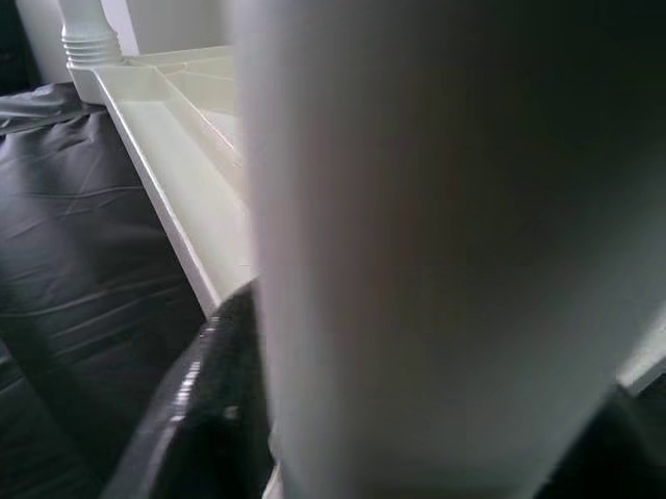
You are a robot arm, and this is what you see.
Okay, how far behind the surface at x=327, y=201 does the surface at x=267, y=436 sit (centimetres)? Round it.
2
Find the depth of the surface at x=236, y=349. (Unit: centimetres) Round it.
7
The surface at x=188, y=385: how much farther than the surface at x=340, y=47 (centimetres)? Round it.
2
